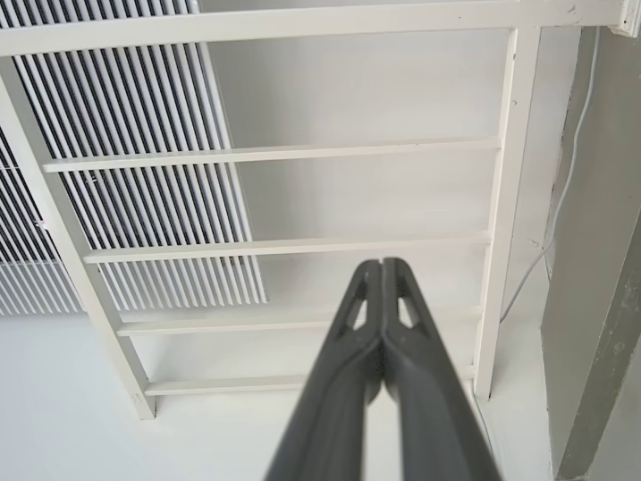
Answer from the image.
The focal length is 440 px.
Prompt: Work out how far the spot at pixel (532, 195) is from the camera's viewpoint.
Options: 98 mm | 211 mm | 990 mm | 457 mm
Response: 990 mm

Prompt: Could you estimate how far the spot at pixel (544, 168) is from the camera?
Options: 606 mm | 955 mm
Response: 955 mm

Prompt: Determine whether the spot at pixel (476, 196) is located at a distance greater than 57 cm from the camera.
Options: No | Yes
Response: Yes

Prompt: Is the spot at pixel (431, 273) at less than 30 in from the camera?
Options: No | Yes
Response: No

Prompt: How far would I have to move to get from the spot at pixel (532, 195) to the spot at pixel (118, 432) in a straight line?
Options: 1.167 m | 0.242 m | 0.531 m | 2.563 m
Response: 1.167 m

